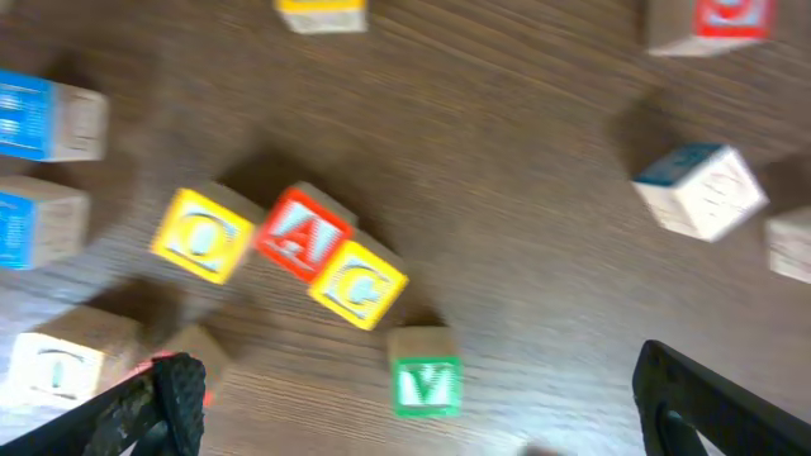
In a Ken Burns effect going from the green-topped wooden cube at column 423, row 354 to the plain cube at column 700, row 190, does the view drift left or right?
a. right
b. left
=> a
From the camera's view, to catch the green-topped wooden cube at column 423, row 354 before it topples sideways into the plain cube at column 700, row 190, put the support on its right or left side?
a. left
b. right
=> b
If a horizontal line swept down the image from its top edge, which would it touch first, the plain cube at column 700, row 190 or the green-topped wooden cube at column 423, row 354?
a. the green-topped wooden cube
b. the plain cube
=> b
